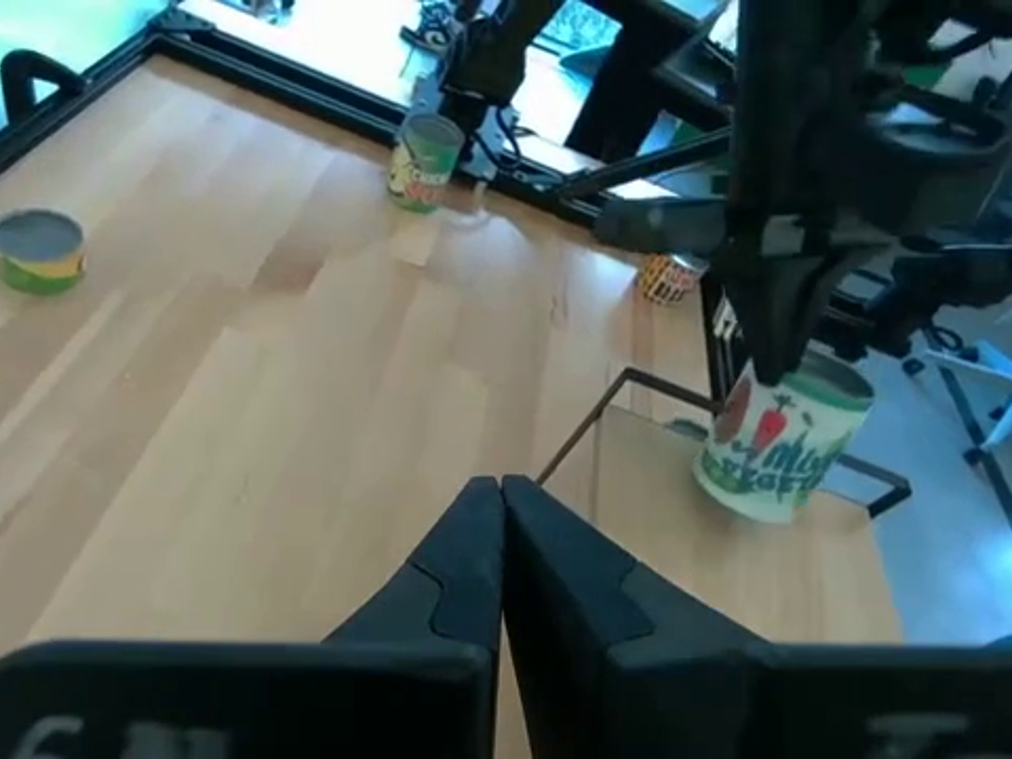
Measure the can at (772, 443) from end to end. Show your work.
Real size ≈ 9.6 cm
Edges: (731, 507), (828, 357)
Apparent size = √((828 - 731)² + (507 - 357)²) = 179 px
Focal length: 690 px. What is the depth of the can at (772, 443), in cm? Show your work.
Depth = focal length × real size / apparent size = 690 × 9.6 / 179 = 37.0 cm
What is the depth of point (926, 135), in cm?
26.2
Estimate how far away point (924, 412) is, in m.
2.525
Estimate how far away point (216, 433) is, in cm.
51.0
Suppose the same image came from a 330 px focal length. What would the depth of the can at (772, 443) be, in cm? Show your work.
Depth = focal length × real size / apparent size = 330 × 9.6 / 179 = 17.7 cm
